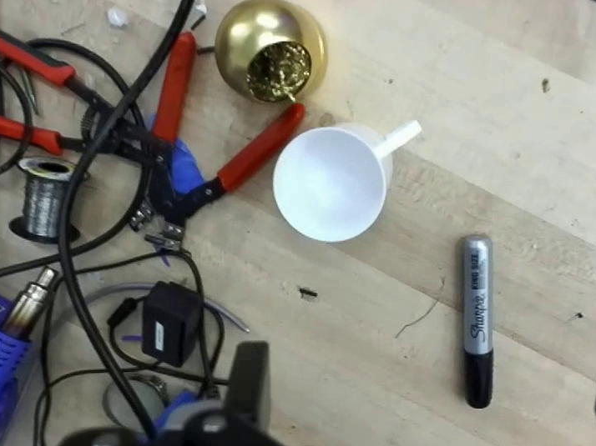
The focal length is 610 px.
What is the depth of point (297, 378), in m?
0.54
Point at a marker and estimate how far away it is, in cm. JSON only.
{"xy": [475, 243], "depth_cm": 44.3}
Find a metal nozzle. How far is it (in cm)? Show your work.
Position in the image: (30, 301)
Edge pixels: (11, 336), (51, 268)
Span in pixels = sqrt((51 - 11)**2 + (336 - 268)**2) = 79 px
True span ~ 6.1 cm
Distance from the camera = focal length * true span / span in pixels = 610 * 6.1 / 79 = 47.1 cm
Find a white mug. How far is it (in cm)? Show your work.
Position in the image: (335, 163)
Edge pixels: (289, 142), (386, 191)
Span in pixels = sqrt((386 - 289)**2 + (191 - 142)**2) = 109 px
True span ~ 6.8 cm
Distance from the camera = focal length * true span / span in pixels = 610 * 6.8 / 109 = 38.1 cm
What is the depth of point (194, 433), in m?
0.11
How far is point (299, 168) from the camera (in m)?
0.39
